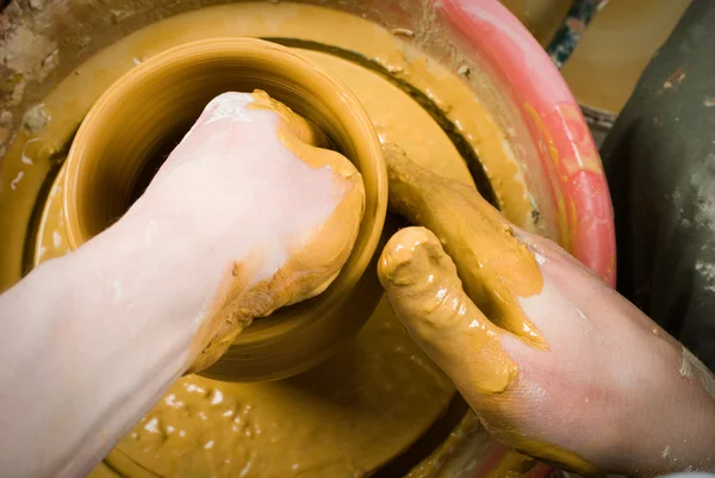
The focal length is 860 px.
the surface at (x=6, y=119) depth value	478 mm
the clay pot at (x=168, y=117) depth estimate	388 mm
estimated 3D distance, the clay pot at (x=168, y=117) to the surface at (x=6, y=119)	142 mm
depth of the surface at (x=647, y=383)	376 mm
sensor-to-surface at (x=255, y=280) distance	321 mm
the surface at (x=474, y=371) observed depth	351 mm
